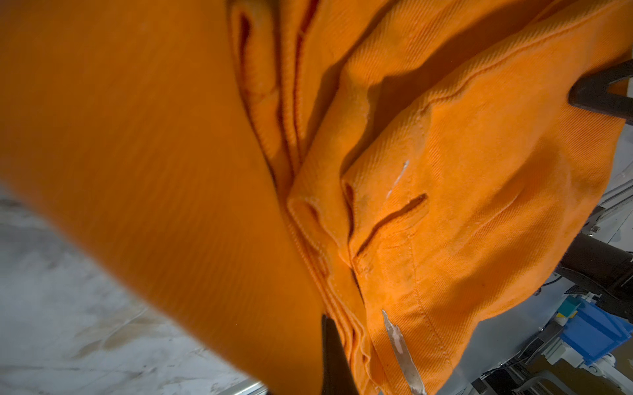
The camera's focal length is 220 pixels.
What's the camera's distance to the cloth folds at (x=445, y=205) in centimetres? It's about 15.6 cm away.
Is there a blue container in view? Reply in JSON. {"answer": "yes"}
Tell me the distance from the viewpoint to point (x=495, y=133). In centimetres, please. 14.5 cm from the camera.
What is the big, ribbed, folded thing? It is a piece of cloth, possibly a garment.
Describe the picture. A close-up of folded orange fabric above a pale, marbled surface, with dark gripper parts at the edges and a cluttered background with a blue container at the lower right.
Tell which is farther away: point (x=433, y=266) or point (x=571, y=11). It would be point (x=433, y=266).
